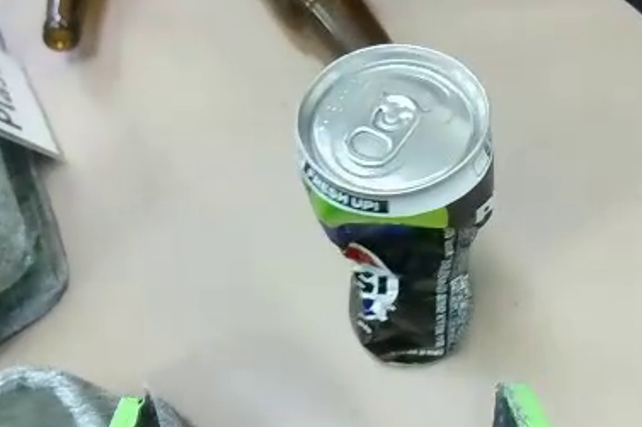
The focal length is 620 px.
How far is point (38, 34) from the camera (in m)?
0.418
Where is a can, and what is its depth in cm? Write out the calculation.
Pixel: (397, 206)
Edges: (314, 209), (491, 195)
Size in the image = sqrt((491 - 314)^2 + (209 - 195)^2) = 178 px
Real size ≈ 4.9 cm
Distance from the camera = focal length * real size / size in the image = 620 * 4.9 / 178 = 17.1 cm
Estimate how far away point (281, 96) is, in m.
0.341
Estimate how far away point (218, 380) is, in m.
0.281
